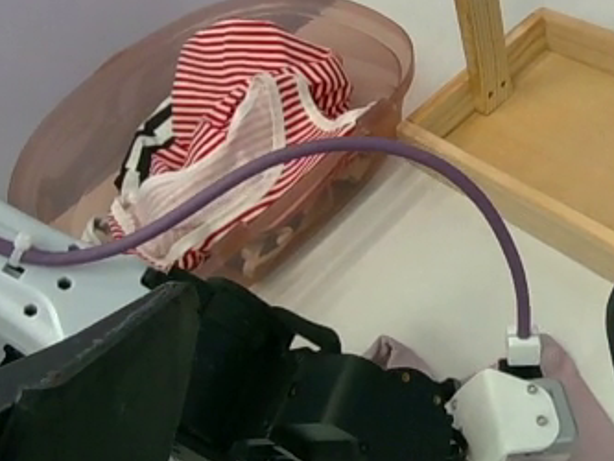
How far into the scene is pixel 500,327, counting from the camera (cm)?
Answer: 61.1
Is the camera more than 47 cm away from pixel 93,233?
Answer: yes
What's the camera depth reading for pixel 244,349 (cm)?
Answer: 36.7
